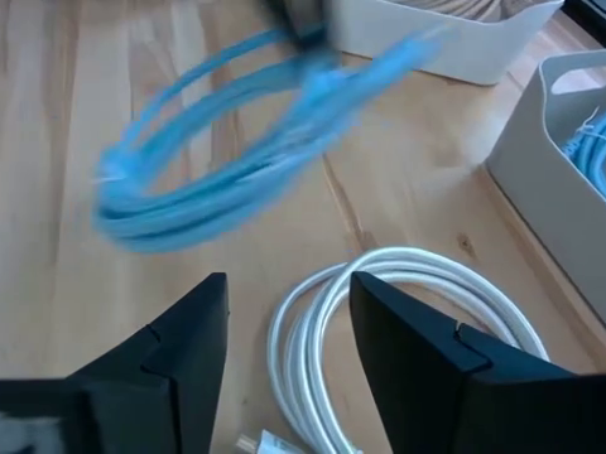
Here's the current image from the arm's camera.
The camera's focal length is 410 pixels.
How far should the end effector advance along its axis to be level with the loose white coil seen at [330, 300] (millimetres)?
107

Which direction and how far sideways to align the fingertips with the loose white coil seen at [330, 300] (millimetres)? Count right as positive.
29

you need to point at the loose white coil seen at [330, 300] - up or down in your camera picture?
down

